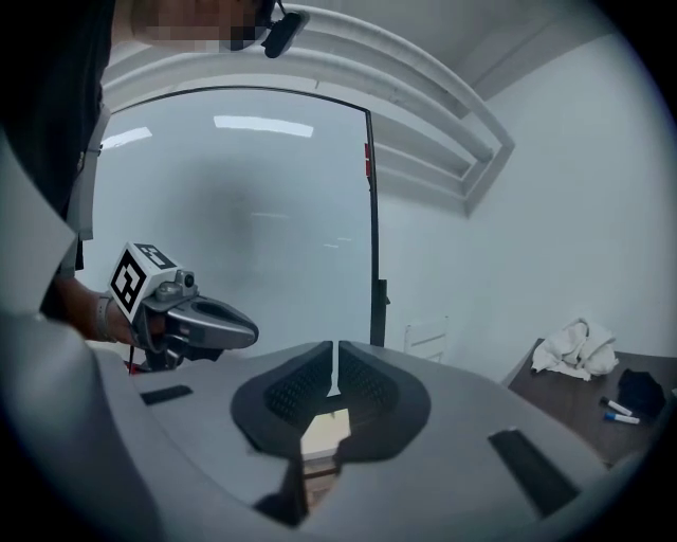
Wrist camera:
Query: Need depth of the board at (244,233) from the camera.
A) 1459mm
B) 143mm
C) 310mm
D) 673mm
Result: C
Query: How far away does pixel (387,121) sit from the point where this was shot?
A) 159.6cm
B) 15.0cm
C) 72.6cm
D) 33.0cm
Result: C
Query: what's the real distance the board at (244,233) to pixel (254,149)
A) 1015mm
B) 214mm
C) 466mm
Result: B
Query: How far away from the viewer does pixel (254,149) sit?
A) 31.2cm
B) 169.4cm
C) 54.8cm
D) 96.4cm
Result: A
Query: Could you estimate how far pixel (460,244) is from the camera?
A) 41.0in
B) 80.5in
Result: A
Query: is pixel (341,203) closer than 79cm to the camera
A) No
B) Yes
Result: B
